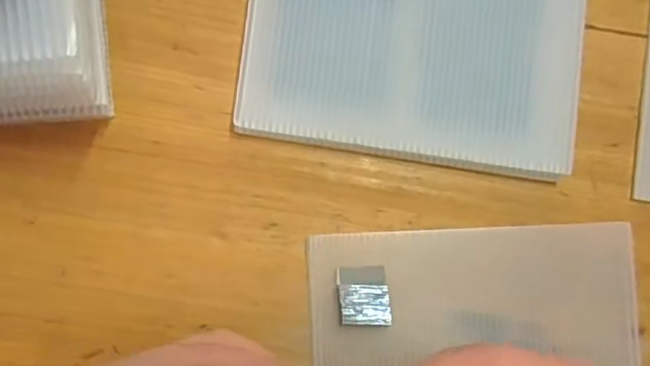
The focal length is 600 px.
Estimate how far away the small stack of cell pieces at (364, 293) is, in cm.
27.2
